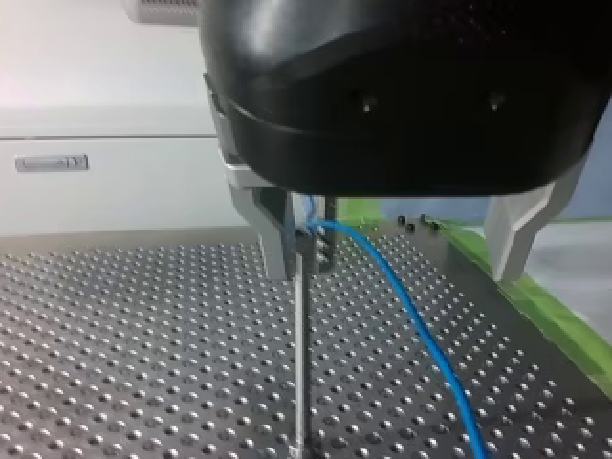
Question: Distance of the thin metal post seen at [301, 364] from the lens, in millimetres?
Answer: 294 millimetres.

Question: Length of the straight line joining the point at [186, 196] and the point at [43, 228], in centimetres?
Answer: 25.9 centimetres.

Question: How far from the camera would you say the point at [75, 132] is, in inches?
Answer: 41.9 inches.

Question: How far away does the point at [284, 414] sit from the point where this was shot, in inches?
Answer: 13.6 inches.

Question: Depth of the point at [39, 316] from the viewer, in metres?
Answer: 0.468 metres.

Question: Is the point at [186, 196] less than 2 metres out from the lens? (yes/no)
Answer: Yes.

